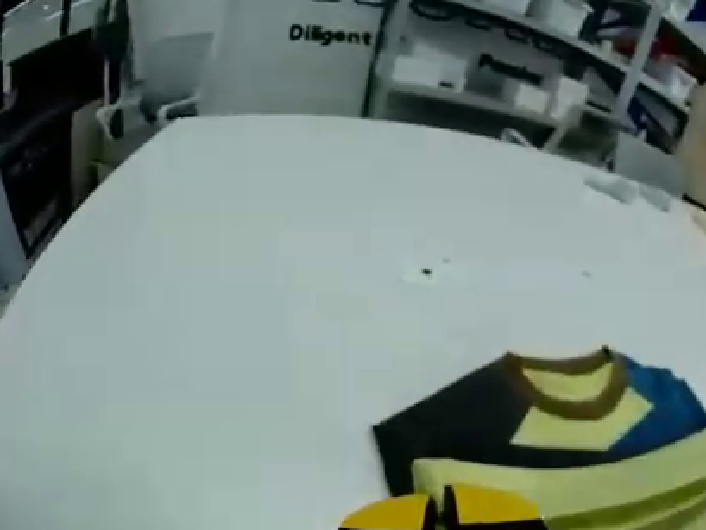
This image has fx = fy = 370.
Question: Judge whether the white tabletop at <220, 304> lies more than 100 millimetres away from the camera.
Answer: yes

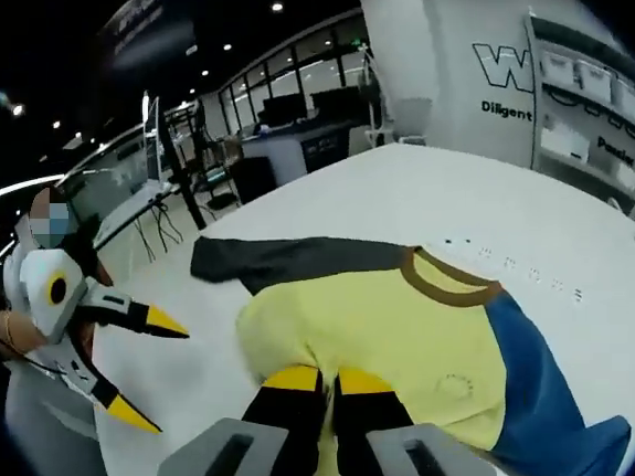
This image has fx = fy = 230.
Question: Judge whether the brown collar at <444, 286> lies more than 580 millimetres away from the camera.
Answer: no

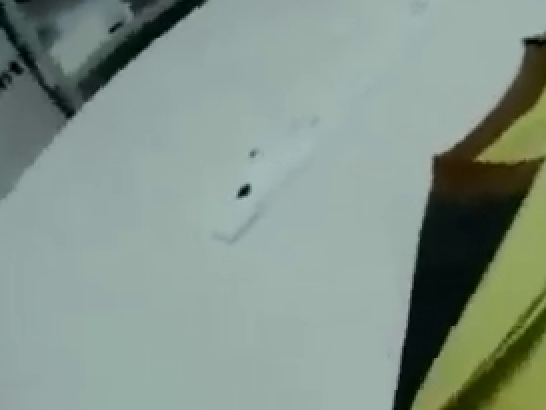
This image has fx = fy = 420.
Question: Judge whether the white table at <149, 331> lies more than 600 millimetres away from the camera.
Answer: no

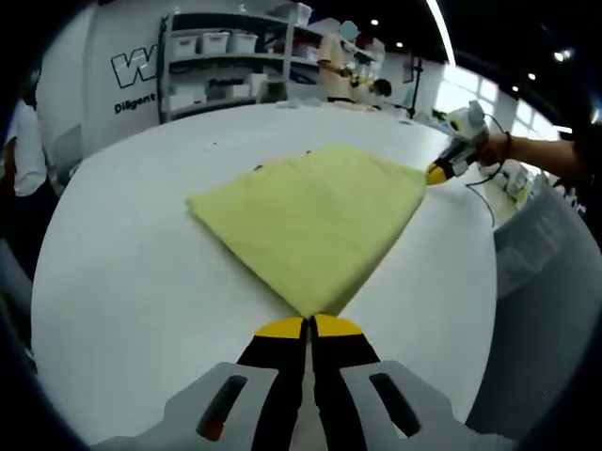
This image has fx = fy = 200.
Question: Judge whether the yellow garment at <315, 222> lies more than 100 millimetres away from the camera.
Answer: yes

